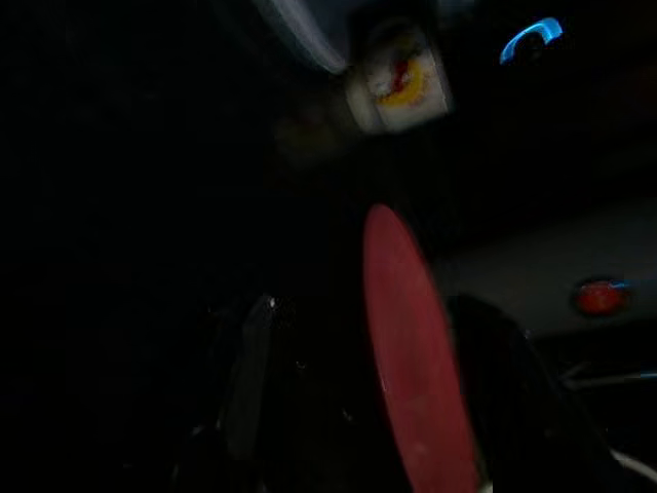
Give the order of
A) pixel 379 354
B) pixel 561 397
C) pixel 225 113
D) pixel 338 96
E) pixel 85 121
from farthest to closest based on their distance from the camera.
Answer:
pixel 338 96
pixel 379 354
pixel 225 113
pixel 85 121
pixel 561 397

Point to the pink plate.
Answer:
(410, 359)

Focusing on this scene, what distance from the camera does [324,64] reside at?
30.6 centimetres

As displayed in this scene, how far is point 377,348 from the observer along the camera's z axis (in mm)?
246

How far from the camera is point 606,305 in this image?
0.44 metres

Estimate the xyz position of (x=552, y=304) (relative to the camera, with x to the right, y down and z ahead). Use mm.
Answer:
(242, 66, 457)

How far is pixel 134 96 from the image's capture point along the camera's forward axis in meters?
0.12

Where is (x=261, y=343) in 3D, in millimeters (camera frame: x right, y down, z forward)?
(-16, 22, 92)

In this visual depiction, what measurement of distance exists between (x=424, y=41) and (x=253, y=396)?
392 millimetres

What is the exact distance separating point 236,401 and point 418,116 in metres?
0.37

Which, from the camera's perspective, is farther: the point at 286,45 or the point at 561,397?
the point at 286,45

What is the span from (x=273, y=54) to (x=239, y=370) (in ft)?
0.74

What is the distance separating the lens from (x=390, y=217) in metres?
0.34

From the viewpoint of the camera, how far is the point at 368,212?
32.1cm

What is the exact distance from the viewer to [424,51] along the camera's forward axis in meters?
0.38

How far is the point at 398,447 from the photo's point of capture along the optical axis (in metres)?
0.23

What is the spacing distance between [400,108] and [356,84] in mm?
49

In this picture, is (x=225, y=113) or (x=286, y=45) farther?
(x=286, y=45)
